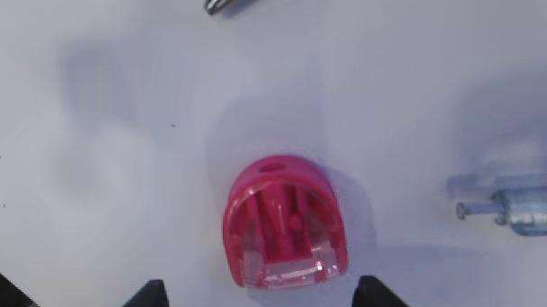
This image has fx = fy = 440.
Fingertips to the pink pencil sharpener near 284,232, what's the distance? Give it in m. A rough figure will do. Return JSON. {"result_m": 0.02}
